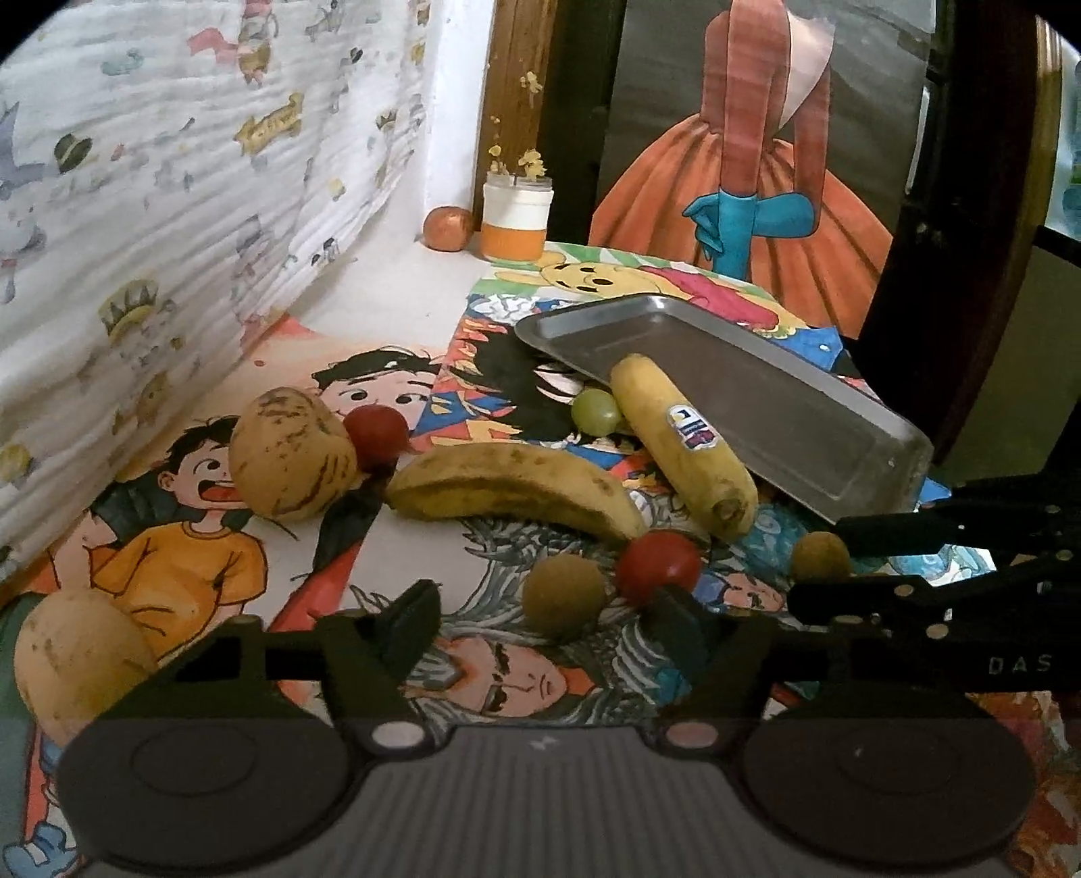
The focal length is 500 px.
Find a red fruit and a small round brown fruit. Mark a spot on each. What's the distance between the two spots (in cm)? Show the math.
Red fruit: at (659, 559), depth ≈ 17.1 cm
Small round brown fruit: at (565, 596), depth ≈ 15.6 cm
Difference in the image plane ≈ 3.5 cm
Depth difference = 17.1 - 15.6 = 1.5 cm
Distance = sqrt(difference in the image plane^2 + depth difference^2) = sqrt(3.5^2 + 1.5^2) = 3.8 cm
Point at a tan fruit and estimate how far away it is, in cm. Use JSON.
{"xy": [290, 452], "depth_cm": 16.6}
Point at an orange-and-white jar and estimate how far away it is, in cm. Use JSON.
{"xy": [515, 202], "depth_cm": 51.4}
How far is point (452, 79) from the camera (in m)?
0.505
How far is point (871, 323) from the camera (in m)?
0.857
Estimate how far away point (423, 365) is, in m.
0.324
